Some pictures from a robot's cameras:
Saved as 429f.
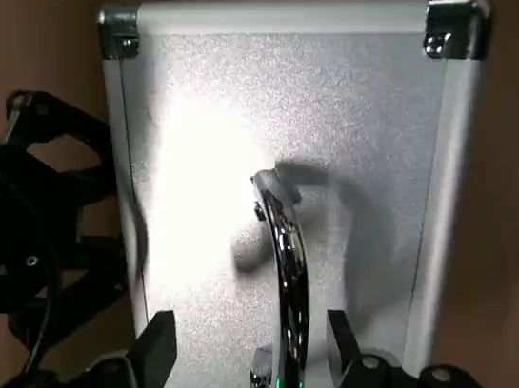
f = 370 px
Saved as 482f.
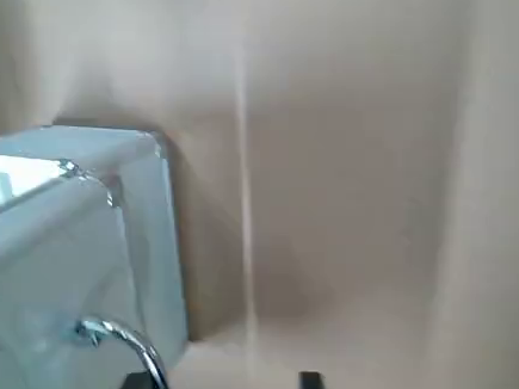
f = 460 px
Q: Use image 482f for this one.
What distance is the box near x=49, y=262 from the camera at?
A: approximately 266 mm
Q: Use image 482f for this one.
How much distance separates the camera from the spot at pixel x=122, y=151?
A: approximately 376 mm
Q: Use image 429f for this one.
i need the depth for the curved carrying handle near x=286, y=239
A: approximately 141 mm
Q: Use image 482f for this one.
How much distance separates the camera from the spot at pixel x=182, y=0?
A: approximately 381 mm
